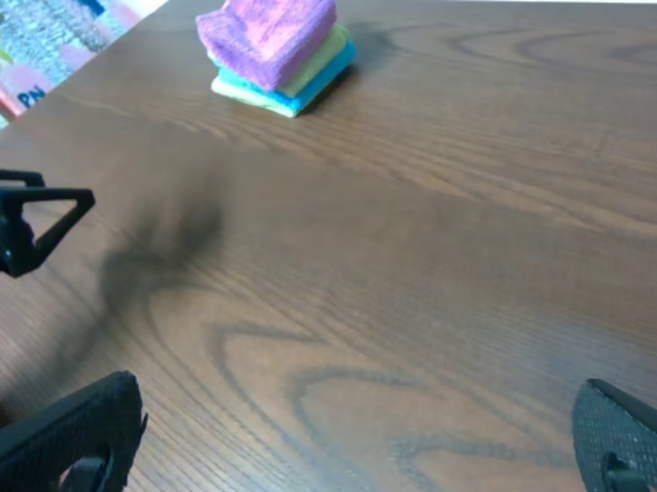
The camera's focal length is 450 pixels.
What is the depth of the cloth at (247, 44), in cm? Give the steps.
Real span ≈ 14.3 cm
Edges: (205, 44), (320, 44)
Span in pixels = 320 - 205 = 115 px
Distance = focal length · real span / span in pixels = 450 · 14.3 / 115 = 56.0 cm
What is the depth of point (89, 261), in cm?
51.3
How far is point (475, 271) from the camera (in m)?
0.37
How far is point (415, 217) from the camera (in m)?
0.42
